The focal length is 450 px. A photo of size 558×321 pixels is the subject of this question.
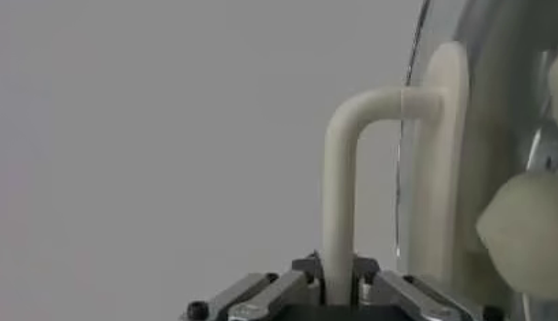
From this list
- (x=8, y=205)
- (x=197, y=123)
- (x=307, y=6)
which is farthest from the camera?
(x=8, y=205)

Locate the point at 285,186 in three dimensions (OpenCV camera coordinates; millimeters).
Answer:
(9, 30, 532)

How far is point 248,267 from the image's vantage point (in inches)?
21.81

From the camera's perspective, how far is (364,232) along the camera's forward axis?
535mm

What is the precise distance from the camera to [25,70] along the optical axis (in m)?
0.557

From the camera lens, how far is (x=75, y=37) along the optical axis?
1.786 ft

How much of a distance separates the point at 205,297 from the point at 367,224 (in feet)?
0.719

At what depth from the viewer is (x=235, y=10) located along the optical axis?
50.7 cm

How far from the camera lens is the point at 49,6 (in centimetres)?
54.3

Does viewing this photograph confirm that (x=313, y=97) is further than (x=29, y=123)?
No

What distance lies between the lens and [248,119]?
52.6 centimetres

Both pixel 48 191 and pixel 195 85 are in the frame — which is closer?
pixel 195 85

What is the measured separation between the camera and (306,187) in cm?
52.9

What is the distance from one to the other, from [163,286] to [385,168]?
0.309 metres

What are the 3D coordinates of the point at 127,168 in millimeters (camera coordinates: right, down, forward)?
(-181, 10, 559)

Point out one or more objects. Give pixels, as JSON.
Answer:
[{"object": "glass lid", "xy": [431, 144]}]

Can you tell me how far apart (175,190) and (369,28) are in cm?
29.5

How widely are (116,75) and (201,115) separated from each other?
0.111 meters
